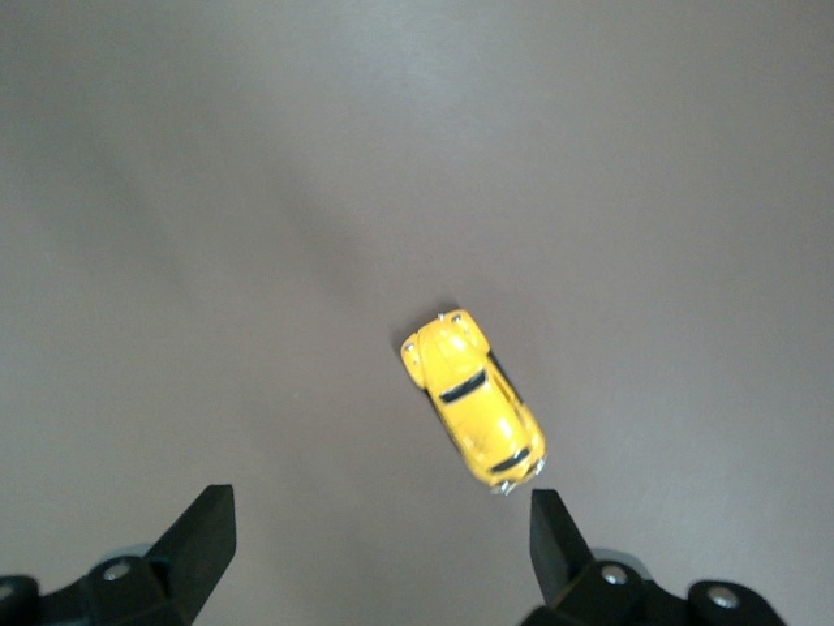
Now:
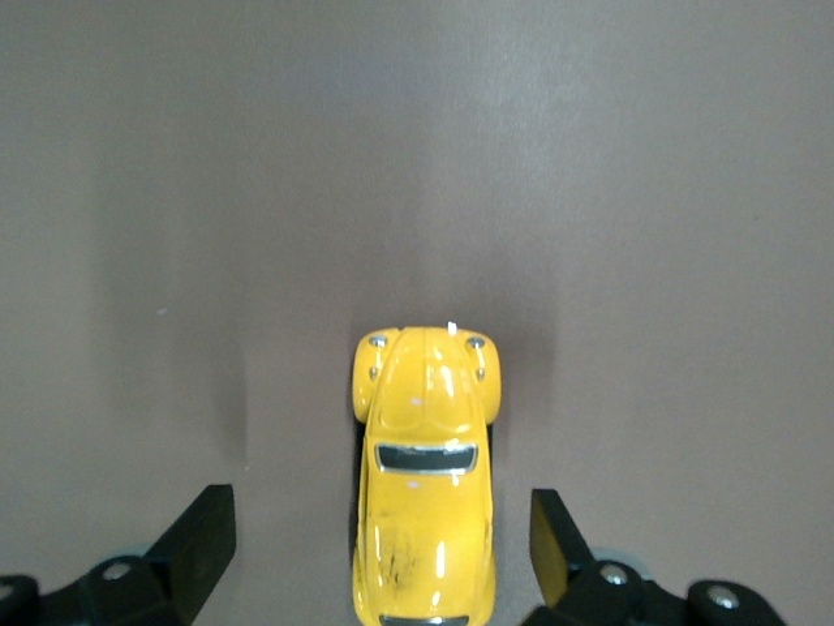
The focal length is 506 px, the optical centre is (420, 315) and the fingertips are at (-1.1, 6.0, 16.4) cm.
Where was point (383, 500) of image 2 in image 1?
[455, 418]
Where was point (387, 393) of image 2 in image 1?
[428, 368]
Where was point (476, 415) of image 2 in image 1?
[476, 353]
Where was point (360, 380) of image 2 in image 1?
[412, 370]
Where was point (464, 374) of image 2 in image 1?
[460, 337]
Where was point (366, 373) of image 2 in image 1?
[413, 365]
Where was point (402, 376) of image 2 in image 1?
[430, 355]
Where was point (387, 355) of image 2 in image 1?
[417, 349]
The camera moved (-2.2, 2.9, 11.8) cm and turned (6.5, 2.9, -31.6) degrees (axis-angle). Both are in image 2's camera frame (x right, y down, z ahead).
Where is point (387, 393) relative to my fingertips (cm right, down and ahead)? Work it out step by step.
Same point in image 1: (428, 368)
Lens distortion: small, but there's too little parallax to triangulate reliably
Depth: about 14.7 cm
Right of the camera = (x - centre x) * depth / focal length = (387 - 420) * 14.7 / 506 = -1.0 cm
Down from the camera = (y - centre y) * depth / focal length = (393 - 315) * 14.7 / 506 = 2.3 cm
From the fingertips = (right, down, depth) - fingertips = (-1.0, 2.3, 14.7) - (-1.1, 6.0, 16.4) = (0.1, -3.7, -1.7) cm
If I closed now, would that point be between the fingertips? no
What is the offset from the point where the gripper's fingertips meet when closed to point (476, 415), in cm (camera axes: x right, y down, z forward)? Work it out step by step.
Same point in image 1: (476, 353)
Lens distortion: small
Corrected for the turn = (476, 353) rotated by (-6.5, -2.9, 31.6) degrees = (408, 426)
Disparity in x = 408 - 476 = -68 px
Pixels from centre = 408 - 420 = -12 px
Depth = (focal length * move right - pixels from centre * move ahead) / disparity = (506 * (-2.2) - (-12) * 11.8) / (-68) = (-1113.2 - (-141.6)) / (-68) = -971.6 / (-68) = 14.3 cm
Right of the camera = (x - centre x) * depth / focal length = (476 - 420) * 14.3 / 506 = 1.6 cm
Down from the camera = (y - centre y) * depth / focal length = (415 - 315) * 14.3 / 506 = 2.8 cm
From the fingertips = (right, down, depth) - fingertips = (1.6, 2.8, 14.3) - (-1.1, 6.0, 16.4) = (2.7, -3.2, -2.1) cm
If I closed now, would that point be between the fingertips? no
